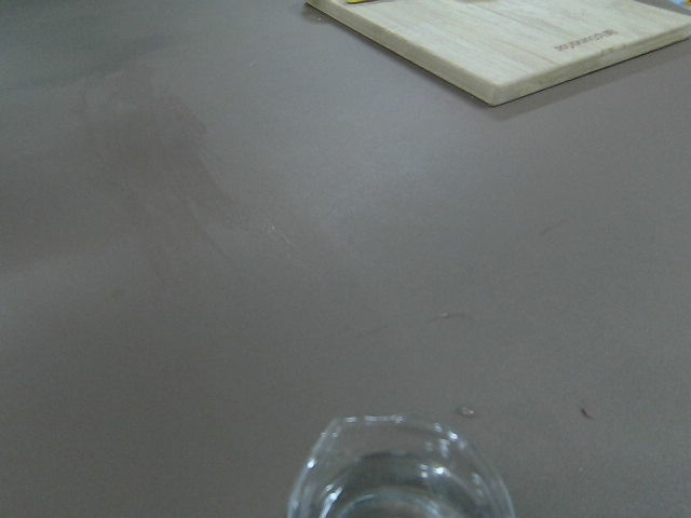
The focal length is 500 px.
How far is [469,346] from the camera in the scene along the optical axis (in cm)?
21.9

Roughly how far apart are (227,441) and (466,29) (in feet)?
1.347

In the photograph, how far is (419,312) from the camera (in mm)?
235

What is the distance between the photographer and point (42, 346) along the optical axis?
0.230m

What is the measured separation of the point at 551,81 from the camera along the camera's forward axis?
39.0 centimetres

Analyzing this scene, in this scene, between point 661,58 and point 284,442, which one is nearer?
point 284,442

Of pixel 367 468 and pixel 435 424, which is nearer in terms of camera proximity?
pixel 367 468

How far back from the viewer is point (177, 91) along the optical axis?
0.428 m

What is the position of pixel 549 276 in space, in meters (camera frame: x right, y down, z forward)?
(0.100, 0.010, 0.248)

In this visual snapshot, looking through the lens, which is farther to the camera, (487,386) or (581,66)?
(581,66)

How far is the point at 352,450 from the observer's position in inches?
7.11

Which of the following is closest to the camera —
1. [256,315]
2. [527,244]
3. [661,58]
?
[256,315]

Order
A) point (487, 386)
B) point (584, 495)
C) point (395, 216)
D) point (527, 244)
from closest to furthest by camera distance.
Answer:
point (584, 495), point (487, 386), point (527, 244), point (395, 216)

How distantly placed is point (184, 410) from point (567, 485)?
0.483ft

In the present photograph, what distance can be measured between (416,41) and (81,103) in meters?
0.291

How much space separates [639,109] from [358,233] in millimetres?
244

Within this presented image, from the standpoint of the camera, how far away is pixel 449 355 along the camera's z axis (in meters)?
0.217

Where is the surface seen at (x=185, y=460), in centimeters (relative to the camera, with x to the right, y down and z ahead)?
(-6.1, 7.6, 18.8)

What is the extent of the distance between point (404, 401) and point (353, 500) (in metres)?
0.048

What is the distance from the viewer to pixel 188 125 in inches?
15.01

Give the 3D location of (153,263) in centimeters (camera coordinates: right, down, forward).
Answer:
(-10.4, 0.3, 26.8)

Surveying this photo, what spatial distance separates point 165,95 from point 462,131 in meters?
0.249

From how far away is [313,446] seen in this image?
0.621 feet
